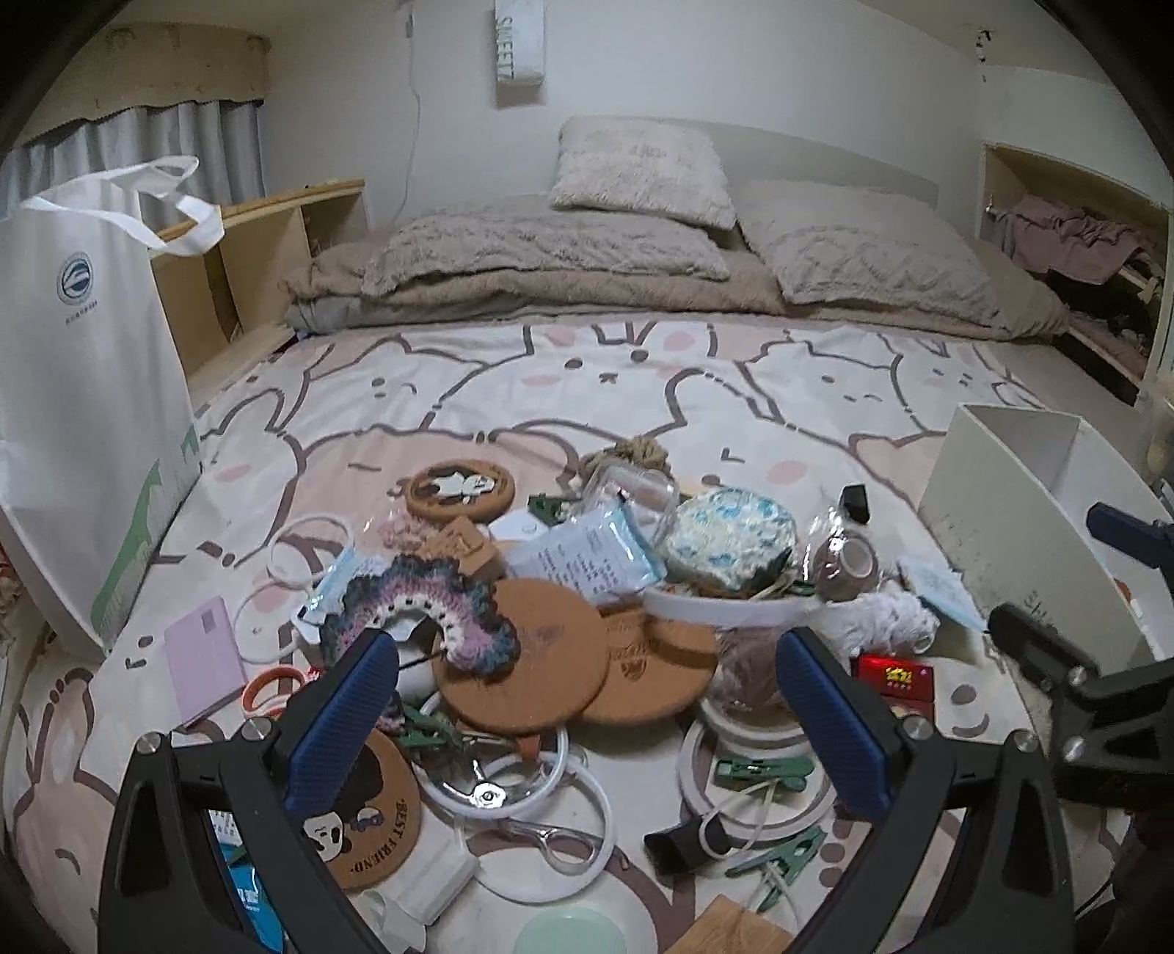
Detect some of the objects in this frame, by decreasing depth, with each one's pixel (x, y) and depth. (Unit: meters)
1. fluffy beige pillow: [668, 170]; 0.723 m
2. fluffy beige pillow: [822, 242]; 0.691 m
3. round brown coaster: [480, 491]; 0.373 m
4. white tissue packet: [600, 554]; 0.280 m
5. round brown coaster: [698, 638]; 0.236 m
6. round brown coaster: [562, 664]; 0.221 m
7. round brown coaster: [649, 679]; 0.218 m
8. white plastic ring: [560, 759]; 0.192 m
9. red packet: [908, 687]; 0.191 m
10. white plastic ring: [733, 732]; 0.191 m
11. green clothespin: [427, 732]; 0.188 m
12. white plastic ring: [693, 795]; 0.182 m
13. green clothespin: [792, 774]; 0.169 m
14. round brown coaster: [373, 825]; 0.156 m
15. green clothespin: [790, 857]; 0.147 m

